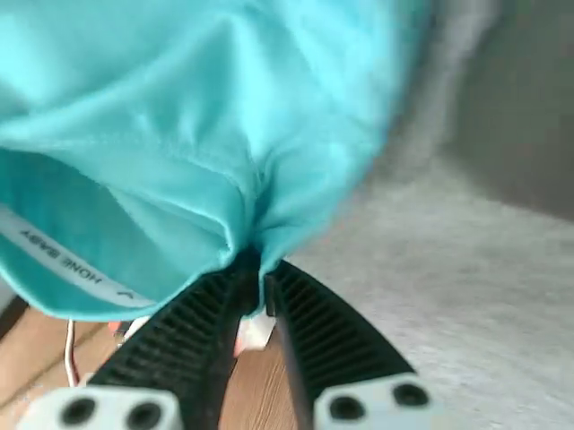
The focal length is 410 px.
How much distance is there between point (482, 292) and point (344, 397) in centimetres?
9.6

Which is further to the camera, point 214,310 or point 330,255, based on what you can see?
point 330,255

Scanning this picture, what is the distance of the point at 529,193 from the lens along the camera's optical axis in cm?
11.0

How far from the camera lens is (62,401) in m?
0.073

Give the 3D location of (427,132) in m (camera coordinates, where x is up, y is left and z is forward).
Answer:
(0.020, -0.038, 0.107)

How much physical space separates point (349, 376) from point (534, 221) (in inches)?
2.88

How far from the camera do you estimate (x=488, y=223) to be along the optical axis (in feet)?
0.403

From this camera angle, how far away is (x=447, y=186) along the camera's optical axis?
0.118m

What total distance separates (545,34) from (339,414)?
0.273 ft

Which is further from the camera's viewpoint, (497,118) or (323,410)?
(497,118)

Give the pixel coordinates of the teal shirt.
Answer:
[205, 134]

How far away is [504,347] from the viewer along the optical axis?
173 millimetres

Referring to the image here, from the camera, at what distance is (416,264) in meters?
0.151

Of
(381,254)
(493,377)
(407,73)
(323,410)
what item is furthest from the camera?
(493,377)

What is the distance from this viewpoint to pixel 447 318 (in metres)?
0.171

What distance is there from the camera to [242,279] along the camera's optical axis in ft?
0.384

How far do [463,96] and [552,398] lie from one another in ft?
0.559

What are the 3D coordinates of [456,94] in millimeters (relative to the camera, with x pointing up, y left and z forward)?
(27, -41, 96)
